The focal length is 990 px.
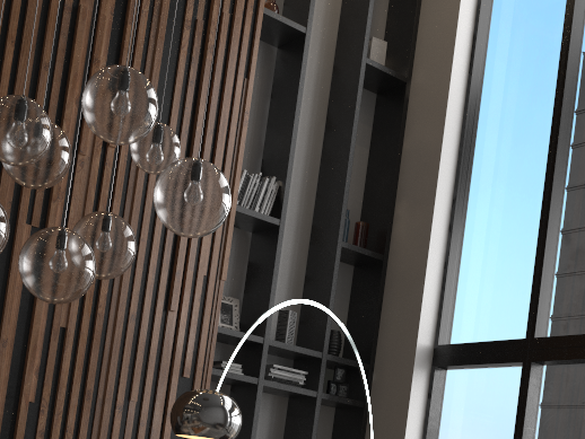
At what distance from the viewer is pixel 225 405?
165 inches

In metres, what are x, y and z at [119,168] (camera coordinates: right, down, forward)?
(-1.02, -0.29, 6.02)

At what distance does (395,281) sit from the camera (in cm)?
729

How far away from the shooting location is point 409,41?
790 cm

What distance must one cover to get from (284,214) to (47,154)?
3.61m

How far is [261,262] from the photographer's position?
22.8 ft

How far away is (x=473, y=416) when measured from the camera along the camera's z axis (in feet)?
21.8

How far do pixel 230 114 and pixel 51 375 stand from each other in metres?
2.09

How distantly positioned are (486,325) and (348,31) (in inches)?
96.8

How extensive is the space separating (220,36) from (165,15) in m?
0.40

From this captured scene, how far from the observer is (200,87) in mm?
6473

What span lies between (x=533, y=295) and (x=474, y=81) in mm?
1840

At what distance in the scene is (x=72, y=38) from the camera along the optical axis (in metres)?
6.02

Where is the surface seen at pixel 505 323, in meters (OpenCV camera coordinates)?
(1.43, 0.69, 6.68)

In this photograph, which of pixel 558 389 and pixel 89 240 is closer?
pixel 89 240

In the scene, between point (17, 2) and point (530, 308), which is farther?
point (530, 308)

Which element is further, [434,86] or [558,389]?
[434,86]

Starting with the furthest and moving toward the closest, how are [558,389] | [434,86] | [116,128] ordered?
[434,86] → [558,389] → [116,128]

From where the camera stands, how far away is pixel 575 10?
6922mm

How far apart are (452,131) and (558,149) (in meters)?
0.95

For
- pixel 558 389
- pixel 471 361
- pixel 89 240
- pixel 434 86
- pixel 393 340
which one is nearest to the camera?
pixel 89 240

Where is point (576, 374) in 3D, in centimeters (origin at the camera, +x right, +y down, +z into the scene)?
(175, 94, 609)

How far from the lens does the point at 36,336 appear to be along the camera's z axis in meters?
5.51
